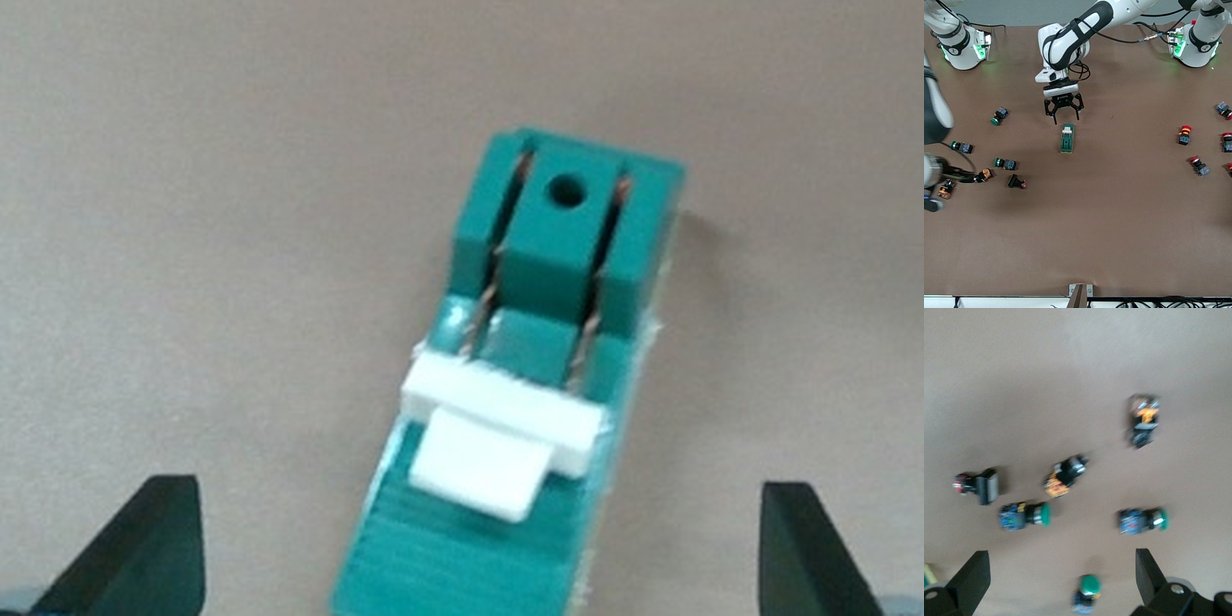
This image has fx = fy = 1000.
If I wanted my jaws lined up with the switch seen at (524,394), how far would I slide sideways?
Right: 0.7 cm.
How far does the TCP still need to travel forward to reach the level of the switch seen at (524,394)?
2.7 cm.
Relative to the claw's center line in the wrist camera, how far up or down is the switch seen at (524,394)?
Up: 1.6 cm.
